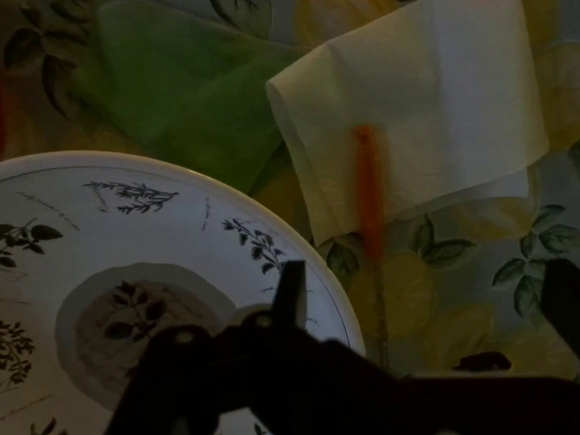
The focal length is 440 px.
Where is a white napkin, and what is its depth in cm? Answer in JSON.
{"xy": [426, 74], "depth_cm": 30.3}
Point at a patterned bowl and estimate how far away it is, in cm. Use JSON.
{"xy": [114, 248], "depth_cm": 31.7}
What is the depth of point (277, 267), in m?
0.311
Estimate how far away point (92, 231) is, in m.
0.303
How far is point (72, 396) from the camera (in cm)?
35.6
